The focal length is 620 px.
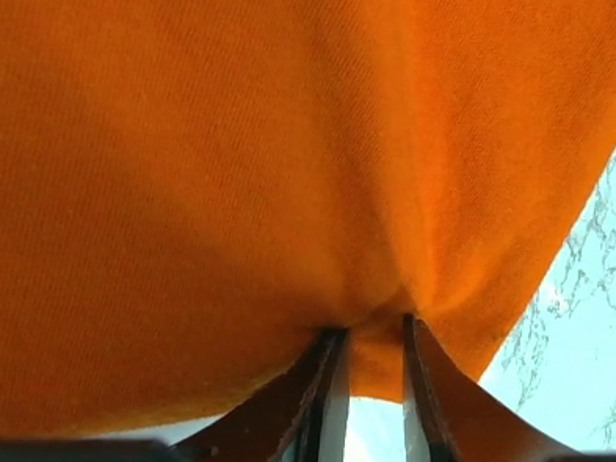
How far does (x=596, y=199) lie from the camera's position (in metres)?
0.198

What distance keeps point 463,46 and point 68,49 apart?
8.1 cm

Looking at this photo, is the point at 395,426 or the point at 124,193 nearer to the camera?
the point at 124,193

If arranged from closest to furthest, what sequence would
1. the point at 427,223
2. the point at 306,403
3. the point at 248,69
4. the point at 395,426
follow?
the point at 306,403 < the point at 248,69 < the point at 427,223 < the point at 395,426

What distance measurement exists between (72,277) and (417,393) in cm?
6.5

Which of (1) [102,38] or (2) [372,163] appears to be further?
(2) [372,163]

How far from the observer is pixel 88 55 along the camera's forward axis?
0.339 feet

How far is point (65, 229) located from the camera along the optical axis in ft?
0.362

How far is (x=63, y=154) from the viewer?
0.106 metres

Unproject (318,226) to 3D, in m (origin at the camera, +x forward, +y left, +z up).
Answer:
(0.134, -0.003, 0.001)

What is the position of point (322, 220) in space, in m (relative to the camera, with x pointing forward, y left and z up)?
(0.133, -0.003, 0.002)

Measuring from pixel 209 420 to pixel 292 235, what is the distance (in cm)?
4.6

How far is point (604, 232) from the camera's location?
20.7 centimetres

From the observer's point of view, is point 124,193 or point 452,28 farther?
point 452,28

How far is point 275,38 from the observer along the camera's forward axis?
11.7 cm

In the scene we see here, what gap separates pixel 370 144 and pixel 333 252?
0.083 ft

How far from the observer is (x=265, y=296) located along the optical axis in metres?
0.134

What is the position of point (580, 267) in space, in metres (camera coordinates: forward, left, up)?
(0.205, -0.095, -0.012)

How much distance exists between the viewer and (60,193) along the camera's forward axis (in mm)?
108

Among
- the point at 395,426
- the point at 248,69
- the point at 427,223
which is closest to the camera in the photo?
the point at 248,69

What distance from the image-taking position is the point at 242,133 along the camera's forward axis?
0.120 meters

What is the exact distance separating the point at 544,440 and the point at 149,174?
0.259ft
